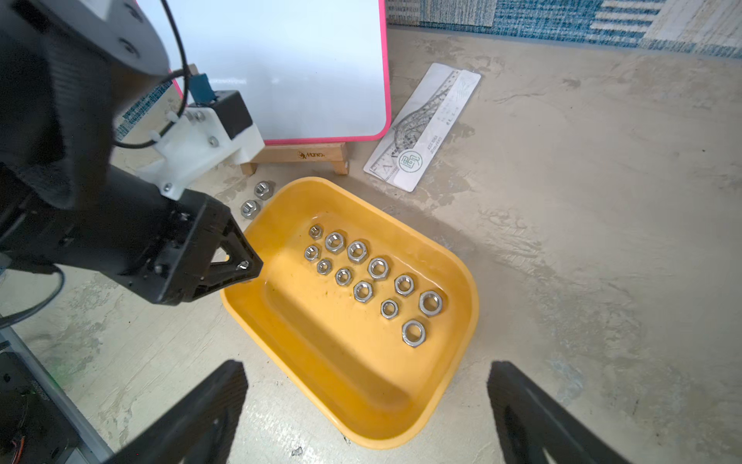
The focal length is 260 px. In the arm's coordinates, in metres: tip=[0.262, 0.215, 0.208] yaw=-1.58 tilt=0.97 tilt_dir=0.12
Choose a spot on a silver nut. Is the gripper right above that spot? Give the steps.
Silver nut: at (431, 302)
Spot straight below the gripper: (401, 381)
Gap right in the image: about 0.037 m
Gap up in the image: about 0.071 m
Image right, in the arm's axes = (cos(yaw), sin(yaw)) = (cos(-1.58), sin(-1.58)) = (-0.009, -1.000)
Image up, in the arm's axes = (-sin(yaw), cos(yaw)) = (1.000, -0.009)
Move = gap right * image right + gap up * image up = 0.037 * (-0.009, -1.000) + 0.071 * (1.000, -0.009) = (0.071, -0.038) m
Target = tip + move = (0.262, 0.215) + (0.071, -0.038) = (0.333, 0.177) m
Length of the move = sqrt(0.071^2 + (-0.038)^2) = 0.081 m
Lined up (within 0.02 m)? 0.081 >= 0.02, so no
